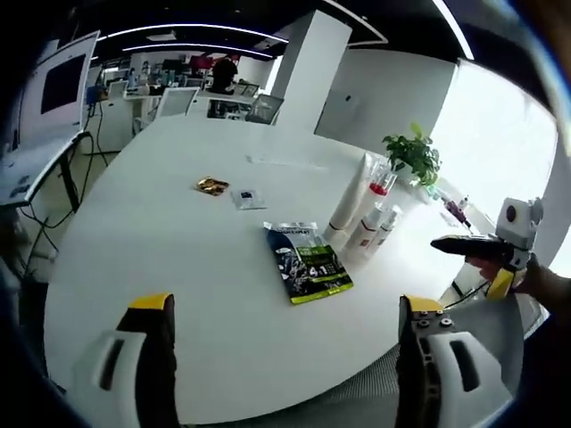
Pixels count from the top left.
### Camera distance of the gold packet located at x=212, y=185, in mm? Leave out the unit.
395

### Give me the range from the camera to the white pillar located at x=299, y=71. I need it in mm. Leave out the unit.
2237

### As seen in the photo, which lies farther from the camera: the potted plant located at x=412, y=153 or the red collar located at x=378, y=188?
potted plant

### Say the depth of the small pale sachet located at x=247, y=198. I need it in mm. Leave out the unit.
394

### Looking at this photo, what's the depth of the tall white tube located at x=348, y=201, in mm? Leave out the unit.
309

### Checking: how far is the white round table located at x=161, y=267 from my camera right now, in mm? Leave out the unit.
211

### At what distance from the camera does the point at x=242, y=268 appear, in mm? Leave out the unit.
257

